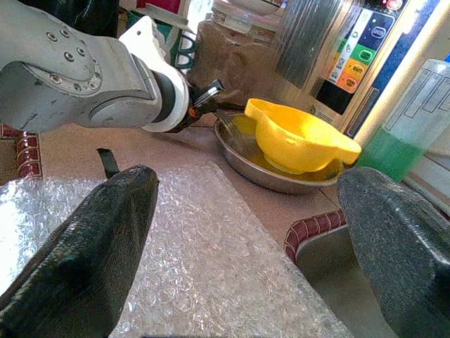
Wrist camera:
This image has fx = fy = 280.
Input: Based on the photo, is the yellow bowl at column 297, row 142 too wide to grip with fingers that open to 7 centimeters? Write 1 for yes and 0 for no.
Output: 1
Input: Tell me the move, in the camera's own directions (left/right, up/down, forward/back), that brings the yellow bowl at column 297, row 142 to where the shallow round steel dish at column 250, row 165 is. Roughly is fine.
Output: 5 centimeters left, 2 centimeters down and 2 centimeters back
